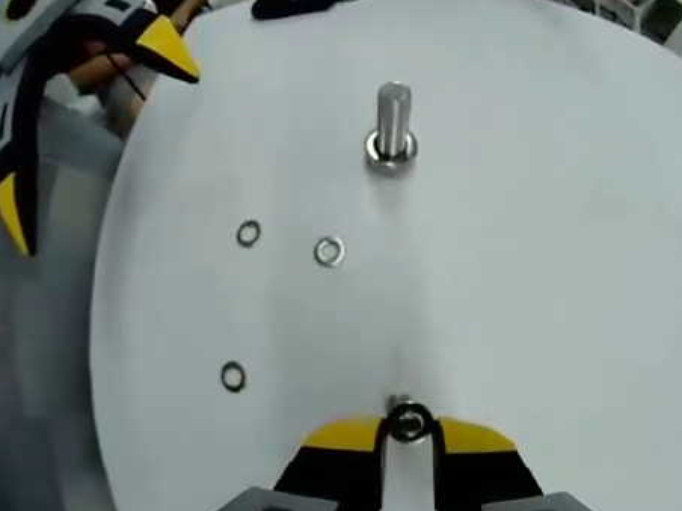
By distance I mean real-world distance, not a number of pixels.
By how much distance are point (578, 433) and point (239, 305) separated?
235 millimetres

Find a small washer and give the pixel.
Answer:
(411,421)

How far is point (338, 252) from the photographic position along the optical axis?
19.8 cm

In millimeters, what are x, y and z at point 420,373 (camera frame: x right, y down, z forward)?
(43, 66, 168)

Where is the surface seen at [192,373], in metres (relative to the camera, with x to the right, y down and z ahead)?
(-0.100, 0.073, 0.183)

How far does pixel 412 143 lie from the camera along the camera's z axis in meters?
0.201

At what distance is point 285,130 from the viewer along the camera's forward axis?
0.240 metres

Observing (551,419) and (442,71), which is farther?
(442,71)

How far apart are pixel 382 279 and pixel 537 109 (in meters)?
0.215

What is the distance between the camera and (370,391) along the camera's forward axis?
0.168 m

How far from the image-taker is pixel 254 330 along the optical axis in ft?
0.616

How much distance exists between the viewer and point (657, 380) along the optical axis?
13.6cm

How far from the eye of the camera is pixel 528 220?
0.192 meters

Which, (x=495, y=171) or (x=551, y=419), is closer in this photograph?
(x=551, y=419)

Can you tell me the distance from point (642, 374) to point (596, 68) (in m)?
0.364

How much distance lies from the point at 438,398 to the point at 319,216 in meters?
0.135

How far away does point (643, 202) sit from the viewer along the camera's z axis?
187mm

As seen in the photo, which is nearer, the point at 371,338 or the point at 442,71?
the point at 371,338
